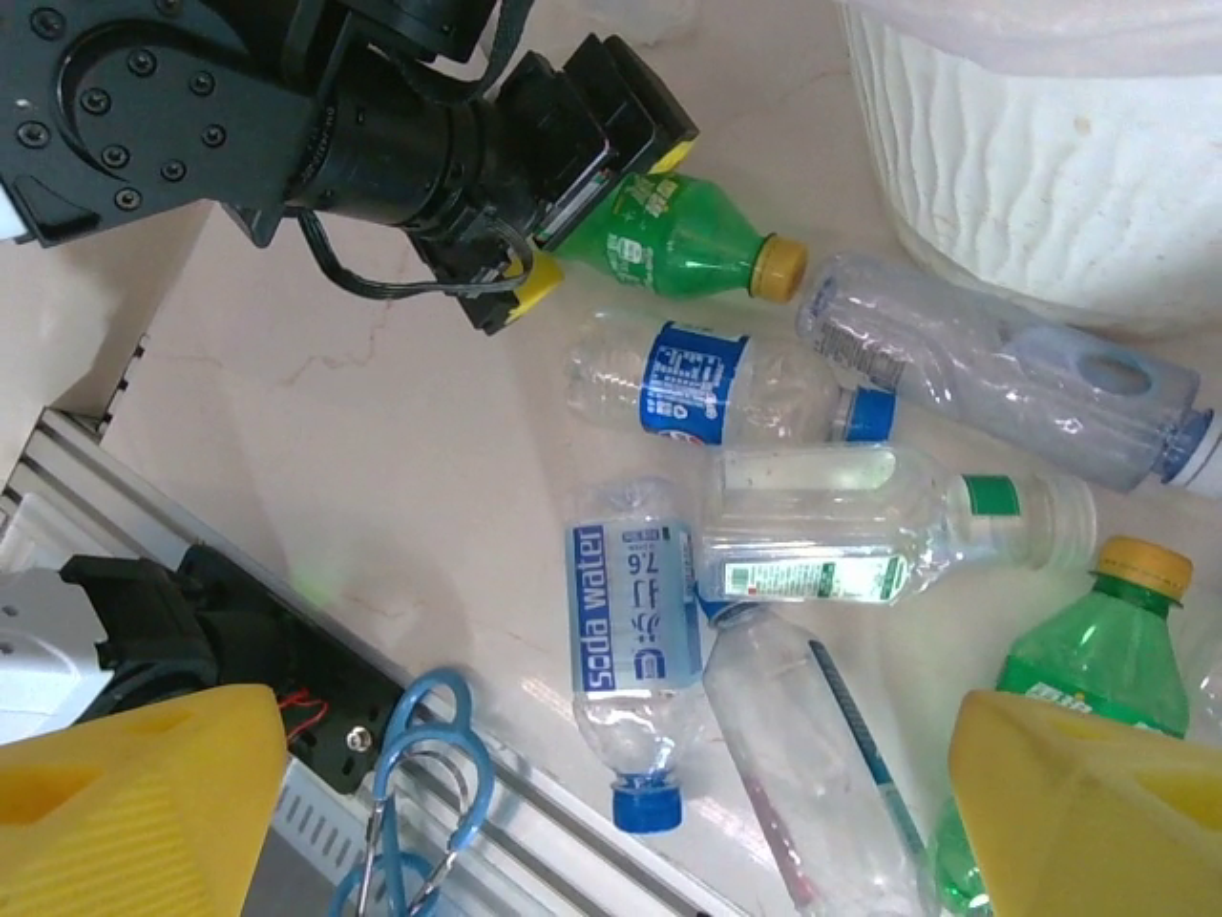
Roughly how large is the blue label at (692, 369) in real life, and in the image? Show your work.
Real span ~ 5.1 cm
Edges: (676, 436), (702, 331)
Span in pixels = sqrt((702 - 676)**2 + (436 - 331)**2) = 108 px
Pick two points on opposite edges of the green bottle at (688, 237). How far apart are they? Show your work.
Real span ~ 5.8 cm
Edges: (670, 296), (707, 181)
Span in pixels = sqrt((707 - 670)**2 + (296 - 181)**2) = 121 px
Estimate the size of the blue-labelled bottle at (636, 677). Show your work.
Real span ~ 16.0 cm
Edges: (628, 481), (644, 832)
Span in pixels = sqrt((644 - 628)**2 + (832 - 481)**2) = 351 px
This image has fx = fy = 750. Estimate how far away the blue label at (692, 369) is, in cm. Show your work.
Depth = focal length * real span / span in pixels = 750 * 5.1 / 108 = 35.4 cm
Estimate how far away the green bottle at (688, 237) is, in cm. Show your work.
Depth = focal length * real span / span in pixels = 750 * 5.8 / 121 = 36.0 cm
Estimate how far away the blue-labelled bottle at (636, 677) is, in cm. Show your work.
Depth = focal length * real span / span in pixels = 750 * 16.0 / 351 = 34.2 cm
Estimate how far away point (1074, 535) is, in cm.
29.9
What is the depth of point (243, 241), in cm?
55.1
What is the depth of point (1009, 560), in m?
0.311
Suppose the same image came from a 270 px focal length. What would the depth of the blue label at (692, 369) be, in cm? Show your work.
Depth = focal length * real span / span in pixels = 270 * 5.1 / 108 = 12.8 cm
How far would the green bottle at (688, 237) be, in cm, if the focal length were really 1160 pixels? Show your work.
Depth = focal length * real span / span in pixels = 1160 * 5.8 / 121 = 55.6 cm
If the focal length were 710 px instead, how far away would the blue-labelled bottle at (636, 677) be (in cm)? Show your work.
Depth = focal length * real span / span in pixels = 710 * 16.0 / 351 = 32.4 cm
